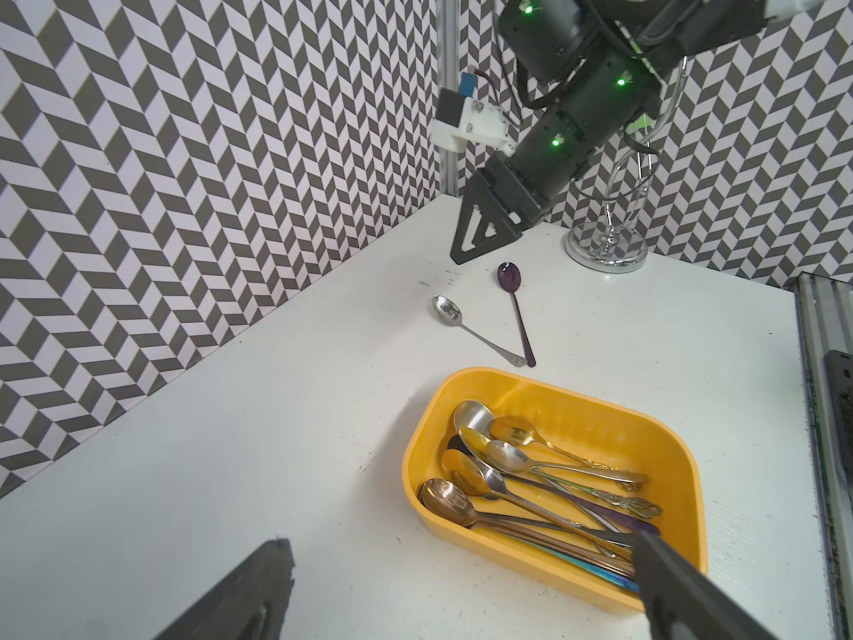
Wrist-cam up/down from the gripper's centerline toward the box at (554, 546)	down
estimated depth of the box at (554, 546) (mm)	321
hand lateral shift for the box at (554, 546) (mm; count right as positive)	105
